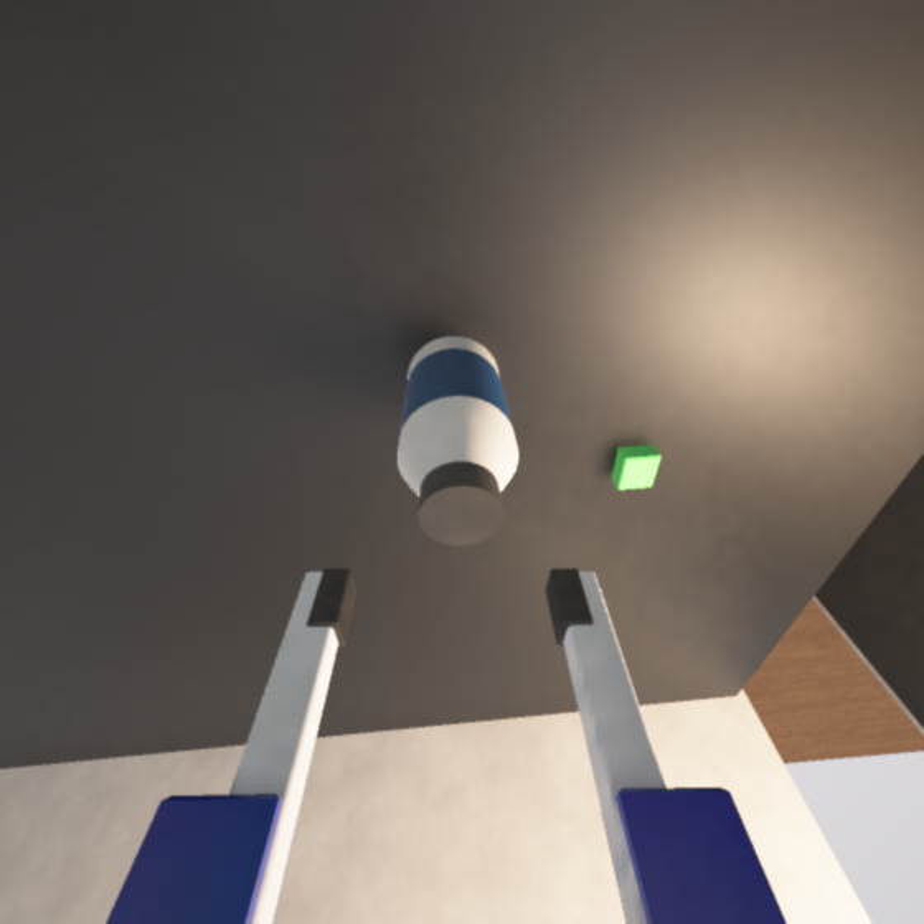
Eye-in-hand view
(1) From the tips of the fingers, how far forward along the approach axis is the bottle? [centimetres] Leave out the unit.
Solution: 4.1
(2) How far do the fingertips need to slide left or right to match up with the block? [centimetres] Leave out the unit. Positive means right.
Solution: +11.3
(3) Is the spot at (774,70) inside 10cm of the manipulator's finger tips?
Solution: Nope
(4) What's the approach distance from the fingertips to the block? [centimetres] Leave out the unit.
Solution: 11.4
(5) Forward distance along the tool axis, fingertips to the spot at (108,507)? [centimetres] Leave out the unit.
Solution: 11.8
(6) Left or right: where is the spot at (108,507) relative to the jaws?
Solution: left
